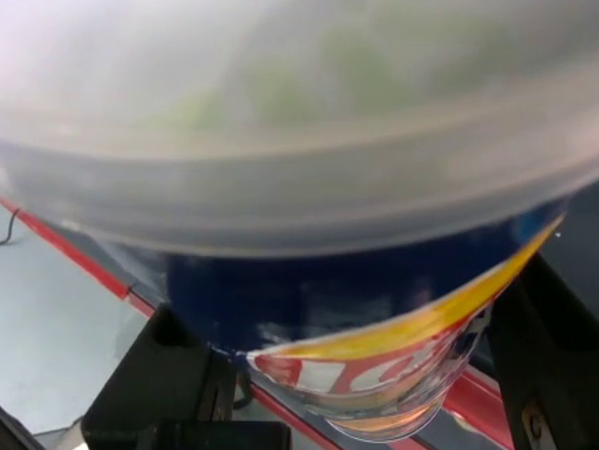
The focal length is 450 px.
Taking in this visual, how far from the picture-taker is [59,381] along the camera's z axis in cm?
120.8

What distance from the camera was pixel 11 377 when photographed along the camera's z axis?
4.035 feet

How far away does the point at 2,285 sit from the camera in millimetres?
1331

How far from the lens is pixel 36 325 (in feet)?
4.176

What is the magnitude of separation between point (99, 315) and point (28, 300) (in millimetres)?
226

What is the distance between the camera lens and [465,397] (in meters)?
0.262

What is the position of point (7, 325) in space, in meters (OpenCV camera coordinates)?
(-0.810, 0.280, 1.284)

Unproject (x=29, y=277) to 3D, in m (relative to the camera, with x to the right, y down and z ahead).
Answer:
(-0.776, 0.151, 1.329)

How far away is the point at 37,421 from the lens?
1182mm

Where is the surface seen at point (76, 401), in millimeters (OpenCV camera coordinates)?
(-577, 456, 1186)

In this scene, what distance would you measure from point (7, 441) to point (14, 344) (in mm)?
941

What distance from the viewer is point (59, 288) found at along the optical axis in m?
1.303

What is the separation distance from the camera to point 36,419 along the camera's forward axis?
1.185 meters

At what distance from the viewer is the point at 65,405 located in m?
1.186

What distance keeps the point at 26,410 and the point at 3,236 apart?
1.716 feet
